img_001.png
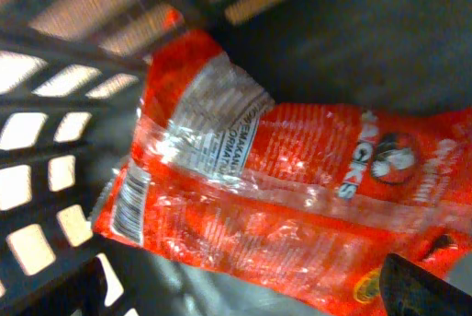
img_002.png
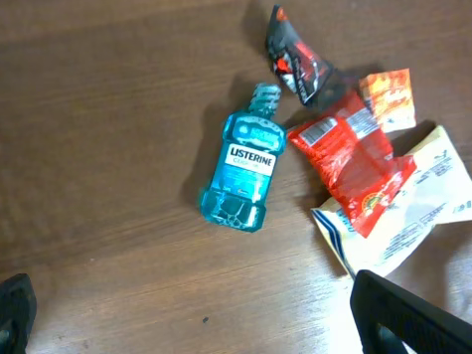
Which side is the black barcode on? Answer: right
